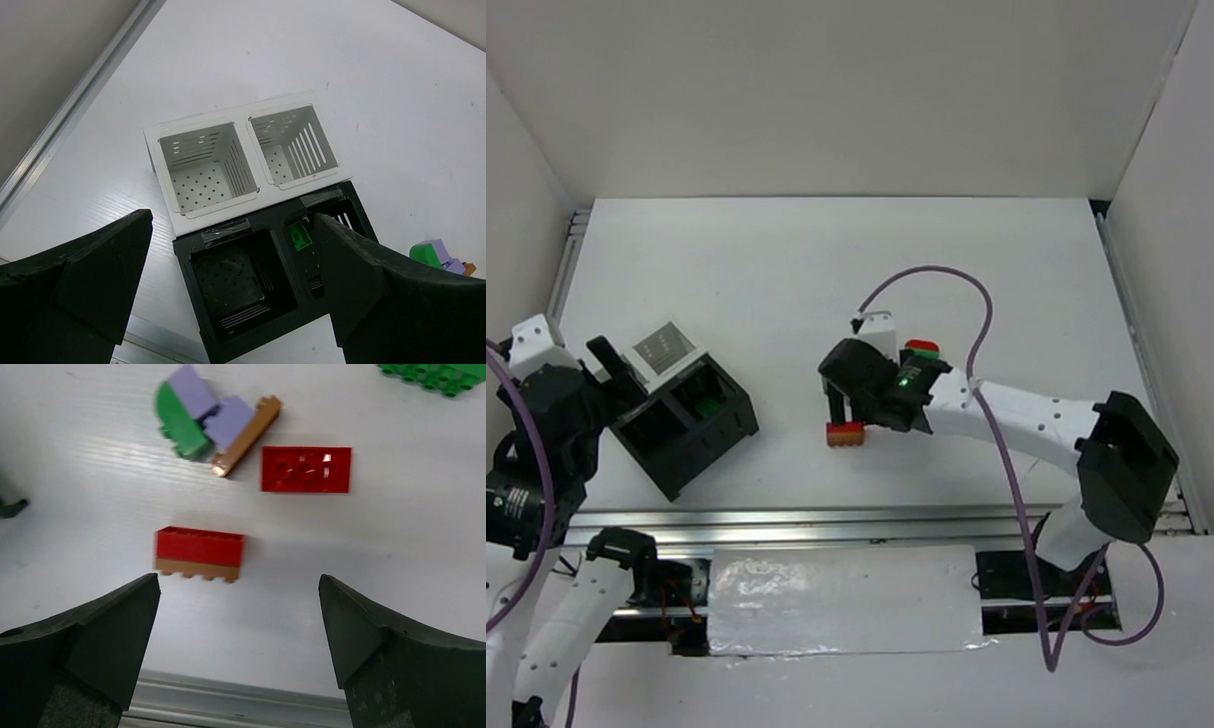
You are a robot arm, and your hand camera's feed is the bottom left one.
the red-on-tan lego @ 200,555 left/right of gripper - Left.
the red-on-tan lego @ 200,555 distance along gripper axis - 0.053 m.
